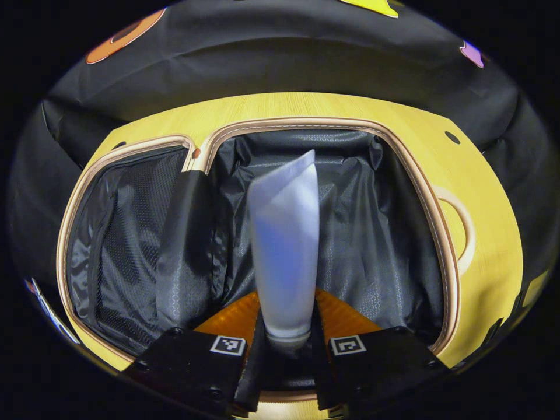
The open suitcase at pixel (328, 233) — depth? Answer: 18.7 cm
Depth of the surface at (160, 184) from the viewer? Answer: 18.9 cm
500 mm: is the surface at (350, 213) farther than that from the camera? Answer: no
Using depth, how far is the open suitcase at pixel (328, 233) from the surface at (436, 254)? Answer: 11.5 cm
